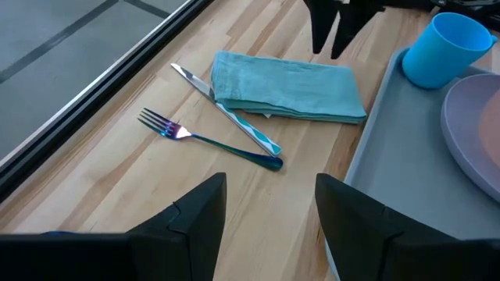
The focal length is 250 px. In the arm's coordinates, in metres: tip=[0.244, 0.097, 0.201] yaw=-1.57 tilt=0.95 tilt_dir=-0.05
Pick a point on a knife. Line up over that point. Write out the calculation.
Knife: pixel (268, 144)
Where the gripper would land: (248, 263)
Offset right in the picture ~ 0.025 m
Offset up in the picture ~ 0.148 m
Picture right, in the arm's axes = (cos(yaw), sin(yaw)) = (cos(-1.57), sin(-1.57)) = (0.001, -1.000)
Picture up, in the arm's axes = (-sin(yaw), cos(yaw)) = (1.000, 0.001)
Move = offset right * picture right + offset up * picture up = 0.025 * (0.001, -1.000) + 0.148 * (1.000, 0.001) = (0.148, -0.025) m
Target = tip + move = (0.244, 0.097) + (0.148, -0.025) = (0.392, 0.072) m
Distance to move = sqrt(0.148**2 + (-0.025)**2) = 0.150 m
Lined up to begin with (within 0.02 m)? 0.150 >= 0.02, so no
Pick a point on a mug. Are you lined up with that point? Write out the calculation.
Mug: pixel (434, 48)
Where the gripper would land: (248, 263)
Offset right in the picture ~ 0.275 m
Offset up in the picture ~ 0.286 m
Picture right, in the arm's axes = (cos(yaw), sin(yaw)) = (cos(-1.57), sin(-1.57)) = (0.001, -1.000)
Picture up, in the arm's axes = (-sin(yaw), cos(yaw)) = (1.000, 0.001)
Move = offset right * picture right + offset up * picture up = 0.275 * (0.001, -1.000) + 0.286 * (1.000, 0.001) = (0.286, -0.275) m
Target = tip + move = (0.244, 0.097) + (0.286, -0.275) = (0.530, -0.178) m
Distance to move = sqrt(0.286**2 + (-0.275)**2) = 0.397 m
Lined up (within 0.02 m)? 0.397 >= 0.02, so no
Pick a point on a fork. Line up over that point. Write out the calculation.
Fork: pixel (167, 128)
Where the gripper would land: (248, 263)
Offset right in the picture ~ -0.116 m
Offset up in the picture ~ 0.171 m
Picture right, in the arm's axes = (cos(yaw), sin(yaw)) = (cos(-1.57), sin(-1.57)) = (0.001, -1.000)
Picture up, in the arm's axes = (-sin(yaw), cos(yaw)) = (1.000, 0.001)
Move = offset right * picture right + offset up * picture up = -0.116 * (0.001, -1.000) + 0.171 * (1.000, 0.001) = (0.171, 0.116) m
Target = tip + move = (0.244, 0.097) + (0.171, 0.116) = (0.415, 0.213) m
Distance to move = sqrt(0.171**2 + 0.116**2) = 0.207 m
Lined up to begin with (within 0.02 m)? 0.207 >= 0.02, so no
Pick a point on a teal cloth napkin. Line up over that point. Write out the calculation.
Teal cloth napkin: pixel (262, 85)
Where the gripper would land: (248, 263)
Offset right in the picture ~ 0.020 m
Offset up in the picture ~ 0.260 m
Picture right, in the arm's axes = (cos(yaw), sin(yaw)) = (cos(-1.57), sin(-1.57)) = (0.001, -1.000)
Picture up, in the arm's axes = (-sin(yaw), cos(yaw)) = (1.000, 0.001)
Move = offset right * picture right + offset up * picture up = 0.020 * (0.001, -1.000) + 0.260 * (1.000, 0.001) = (0.260, -0.020) m
Target = tip + move = (0.244, 0.097) + (0.260, -0.020) = (0.504, 0.077) m
Distance to move = sqrt(0.260**2 + (-0.020)**2) = 0.261 m
Lined up to begin with (within 0.02 m)? 0.261 >= 0.02, so no
